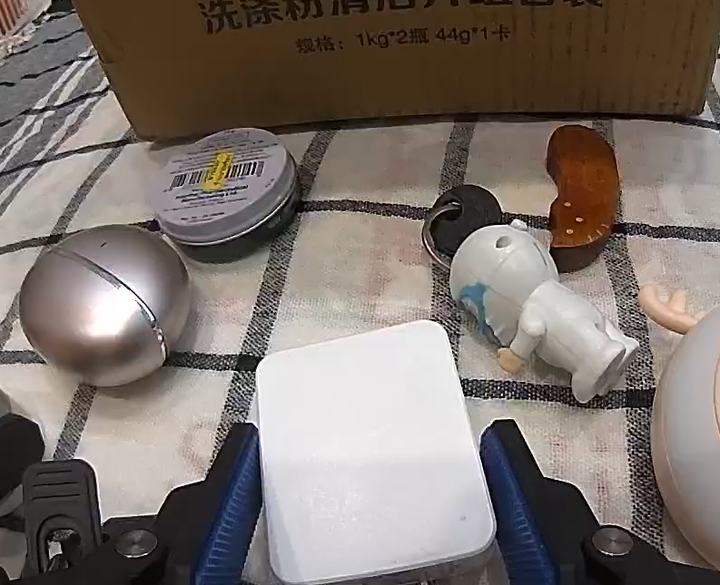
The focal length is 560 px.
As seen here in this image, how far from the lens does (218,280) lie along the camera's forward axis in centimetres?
17.3

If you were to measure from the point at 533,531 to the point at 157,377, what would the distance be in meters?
0.12

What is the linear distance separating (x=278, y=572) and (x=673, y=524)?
8.7 centimetres

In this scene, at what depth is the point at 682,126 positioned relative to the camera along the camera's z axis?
0.587 ft

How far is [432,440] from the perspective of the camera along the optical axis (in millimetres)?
105

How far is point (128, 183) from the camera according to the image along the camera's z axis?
0.22 m

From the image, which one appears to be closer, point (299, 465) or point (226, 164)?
point (299, 465)

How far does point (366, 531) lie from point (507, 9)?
151mm

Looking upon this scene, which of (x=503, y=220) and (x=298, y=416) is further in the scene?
(x=503, y=220)

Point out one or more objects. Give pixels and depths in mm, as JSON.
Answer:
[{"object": "black clip", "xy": [59, 525], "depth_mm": 80}, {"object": "white figurine keychain", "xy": [531, 312], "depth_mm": 121}, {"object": "white plug adapter", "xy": [372, 454], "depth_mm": 106}]

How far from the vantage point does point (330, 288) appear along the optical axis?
0.16m

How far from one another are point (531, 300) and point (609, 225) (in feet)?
0.15

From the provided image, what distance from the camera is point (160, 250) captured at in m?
0.15

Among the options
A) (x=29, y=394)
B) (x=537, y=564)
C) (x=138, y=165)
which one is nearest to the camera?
(x=537, y=564)

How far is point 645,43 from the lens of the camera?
15.4cm

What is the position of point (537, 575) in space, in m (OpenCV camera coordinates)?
(0.026, 0.042, 0.073)

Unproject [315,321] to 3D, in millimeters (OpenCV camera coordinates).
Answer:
(-12, 8, 157)

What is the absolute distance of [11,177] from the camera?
0.25 m
